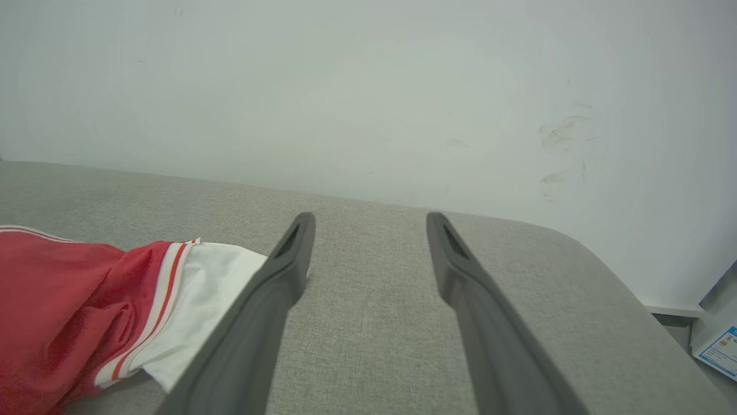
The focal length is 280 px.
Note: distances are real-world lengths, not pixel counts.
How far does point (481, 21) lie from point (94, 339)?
608mm

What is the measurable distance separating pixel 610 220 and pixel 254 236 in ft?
2.364

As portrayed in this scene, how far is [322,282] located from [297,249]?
193 mm

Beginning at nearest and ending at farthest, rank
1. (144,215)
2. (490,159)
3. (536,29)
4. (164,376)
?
(164,376)
(144,215)
(536,29)
(490,159)

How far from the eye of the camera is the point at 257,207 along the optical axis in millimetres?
385

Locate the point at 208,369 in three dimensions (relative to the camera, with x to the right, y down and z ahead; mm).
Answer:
(-33, 34, 56)

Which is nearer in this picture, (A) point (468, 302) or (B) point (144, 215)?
(A) point (468, 302)

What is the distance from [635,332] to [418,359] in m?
0.228

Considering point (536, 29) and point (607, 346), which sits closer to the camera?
point (607, 346)

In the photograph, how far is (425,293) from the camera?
0.910ft

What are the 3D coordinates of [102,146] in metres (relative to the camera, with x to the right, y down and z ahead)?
(-0.633, -0.140, 0.645)

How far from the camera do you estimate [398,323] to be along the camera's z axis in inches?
9.57

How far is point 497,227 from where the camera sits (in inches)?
16.58

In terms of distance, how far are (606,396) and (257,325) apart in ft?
0.915

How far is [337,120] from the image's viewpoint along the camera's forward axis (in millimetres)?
556

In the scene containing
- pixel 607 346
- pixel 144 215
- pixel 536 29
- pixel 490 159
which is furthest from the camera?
pixel 490 159

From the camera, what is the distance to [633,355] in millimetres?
238

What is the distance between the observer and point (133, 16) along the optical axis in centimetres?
50.3

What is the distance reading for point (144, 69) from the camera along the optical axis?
1.801 ft

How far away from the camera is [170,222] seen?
0.329 m

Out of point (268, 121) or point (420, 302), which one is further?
point (268, 121)

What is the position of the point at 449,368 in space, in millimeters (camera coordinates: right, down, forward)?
(64, 126, 215)

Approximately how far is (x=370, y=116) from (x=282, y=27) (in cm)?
21.7
